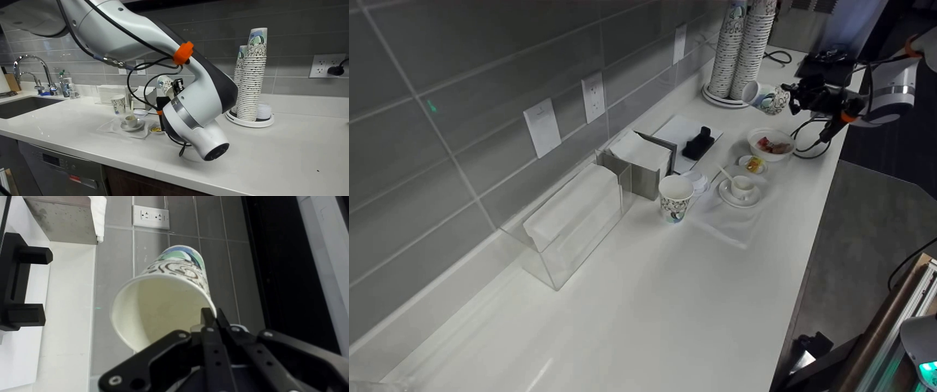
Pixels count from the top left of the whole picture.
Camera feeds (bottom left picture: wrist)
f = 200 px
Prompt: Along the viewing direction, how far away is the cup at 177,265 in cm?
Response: Approximately 16.6 cm

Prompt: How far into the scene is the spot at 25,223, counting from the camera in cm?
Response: Approximately 35.6 cm

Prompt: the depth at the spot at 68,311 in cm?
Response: Approximately 47.9 cm

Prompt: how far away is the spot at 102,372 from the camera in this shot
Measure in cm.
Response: Approximately 47.2 cm

